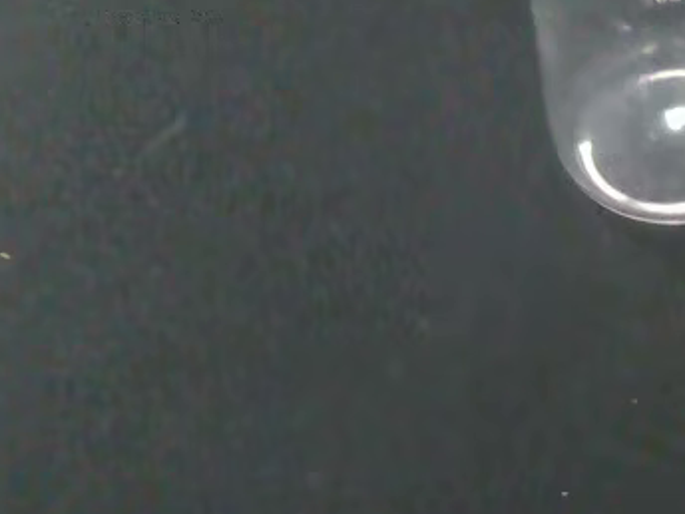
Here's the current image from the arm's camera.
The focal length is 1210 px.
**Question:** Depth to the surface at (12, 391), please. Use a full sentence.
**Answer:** The camera sees the surface at (12, 391) at a depth of 24.8 cm.

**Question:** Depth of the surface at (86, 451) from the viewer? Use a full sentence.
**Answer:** Measured from the camera, the surface at (86, 451) is 23.8 cm away.

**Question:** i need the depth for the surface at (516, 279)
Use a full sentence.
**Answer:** The range from the camera to the surface at (516, 279) is 23.6 cm.

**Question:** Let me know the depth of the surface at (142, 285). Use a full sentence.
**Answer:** The depth of the surface at (142, 285) is 25.4 cm.

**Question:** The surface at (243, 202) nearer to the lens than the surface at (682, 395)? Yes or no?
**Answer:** No

